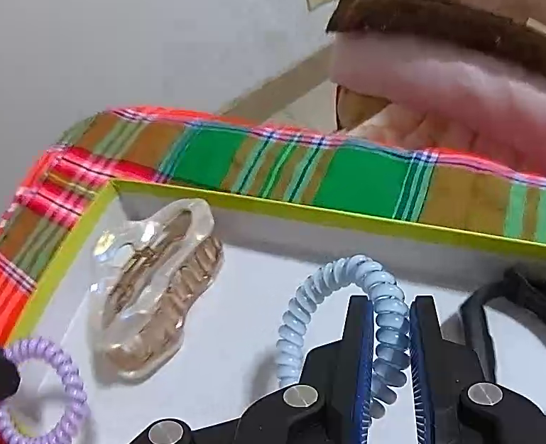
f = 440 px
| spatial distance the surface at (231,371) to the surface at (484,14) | 305 millimetres |
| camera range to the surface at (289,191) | 246 millimetres |
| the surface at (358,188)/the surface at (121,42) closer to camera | The surface at (358,188) |
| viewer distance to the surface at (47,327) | 221 millimetres |
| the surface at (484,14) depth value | 283 millimetres |
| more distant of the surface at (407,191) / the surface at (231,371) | The surface at (407,191) |
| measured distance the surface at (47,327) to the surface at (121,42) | 747 millimetres |
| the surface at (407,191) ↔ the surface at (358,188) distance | 26 millimetres |
